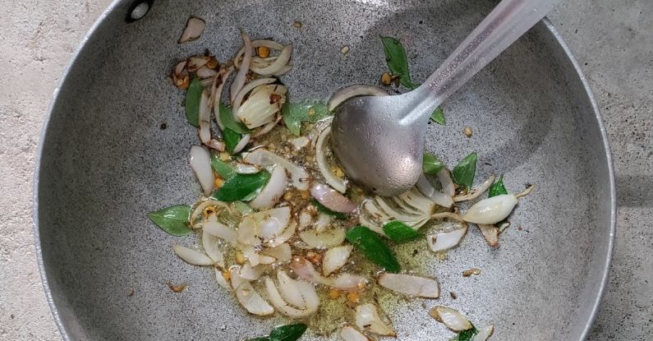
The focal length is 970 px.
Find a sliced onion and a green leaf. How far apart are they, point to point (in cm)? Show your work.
Sliced onion: pixel (242, 69), depth ≈ 44.9 cm
Green leaf: pixel (241, 186), depth ≈ 45.4 cm
Difference in the image plane ≈ 5.4 cm
Depth difference = 45.4 - 44.9 = 0.5 cm
Total distance = √(difference in the image plane² + depth difference²) = √(5.4² + 0.5²) = 5.4 cm
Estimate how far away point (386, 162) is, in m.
0.443
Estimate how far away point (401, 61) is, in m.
0.456
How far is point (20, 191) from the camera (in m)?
0.453
